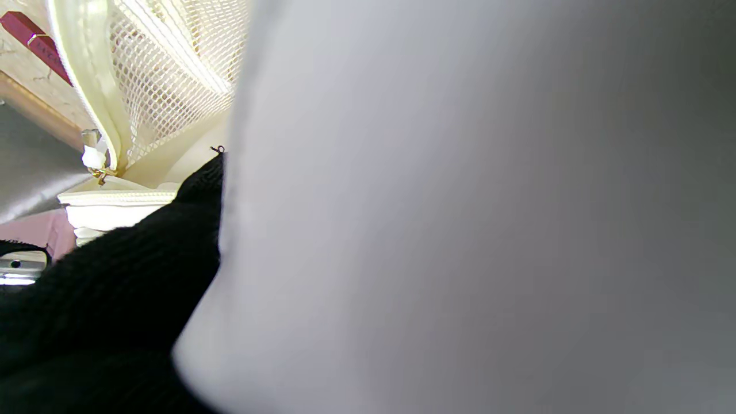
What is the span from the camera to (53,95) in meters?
0.503

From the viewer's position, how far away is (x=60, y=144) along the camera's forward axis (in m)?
0.490

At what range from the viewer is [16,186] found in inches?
17.15

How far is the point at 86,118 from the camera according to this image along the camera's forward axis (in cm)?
52.0

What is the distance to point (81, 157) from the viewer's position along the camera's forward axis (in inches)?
19.37

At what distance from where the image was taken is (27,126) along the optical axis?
0.484 m
